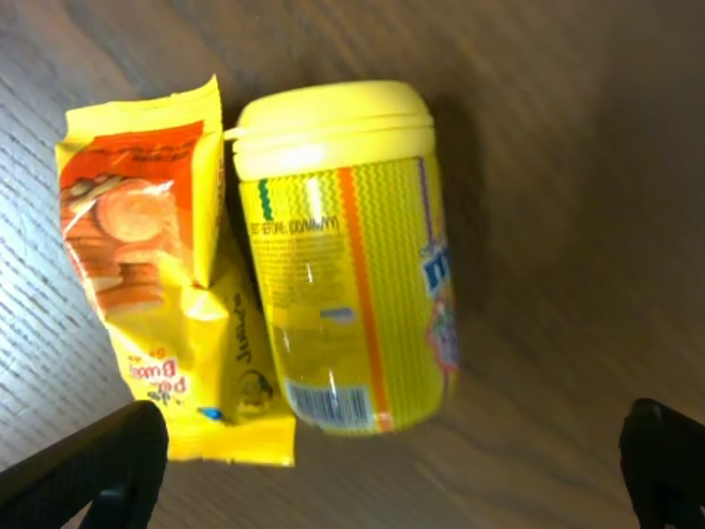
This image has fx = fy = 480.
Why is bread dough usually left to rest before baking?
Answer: So it can rise.
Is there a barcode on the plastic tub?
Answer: Yes, there is.
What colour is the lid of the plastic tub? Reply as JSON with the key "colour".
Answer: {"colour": "yellow"}
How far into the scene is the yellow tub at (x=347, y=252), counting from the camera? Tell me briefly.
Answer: Estimated at 0.12 m.
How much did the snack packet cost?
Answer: Can't tell from the photo.
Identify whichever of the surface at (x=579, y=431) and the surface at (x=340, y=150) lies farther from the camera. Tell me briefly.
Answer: The surface at (x=579, y=431) sits farther back.
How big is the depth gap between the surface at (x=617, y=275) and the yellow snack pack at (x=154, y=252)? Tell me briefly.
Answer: It's 0.06 m deeper.
